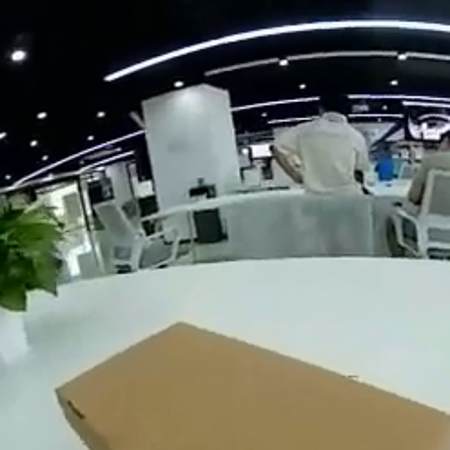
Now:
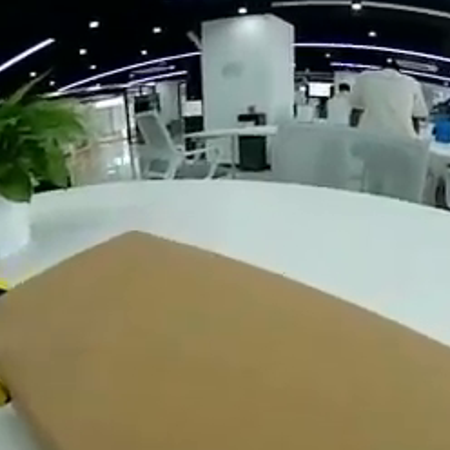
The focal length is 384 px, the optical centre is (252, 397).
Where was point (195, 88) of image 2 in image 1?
[144, 167]
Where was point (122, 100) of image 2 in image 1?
[76, 188]
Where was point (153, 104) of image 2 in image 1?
[106, 188]
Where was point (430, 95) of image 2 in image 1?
[367, 135]
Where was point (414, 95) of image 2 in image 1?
[353, 149]
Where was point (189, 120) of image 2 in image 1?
[143, 201]
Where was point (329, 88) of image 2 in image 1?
[270, 147]
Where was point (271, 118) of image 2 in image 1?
[220, 188]
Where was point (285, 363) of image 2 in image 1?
[286, 426]
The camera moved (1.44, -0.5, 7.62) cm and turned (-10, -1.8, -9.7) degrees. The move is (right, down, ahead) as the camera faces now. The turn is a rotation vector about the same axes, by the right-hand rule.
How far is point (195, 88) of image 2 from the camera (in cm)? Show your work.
In image 1: (144, 167)
Lens distortion: too large to triangulate
Depth by eye: about 415.6 cm
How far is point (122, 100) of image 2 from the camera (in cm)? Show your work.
In image 1: (76, 188)
Lens distortion: too large to triangulate
Depth by eye: about 437.1 cm
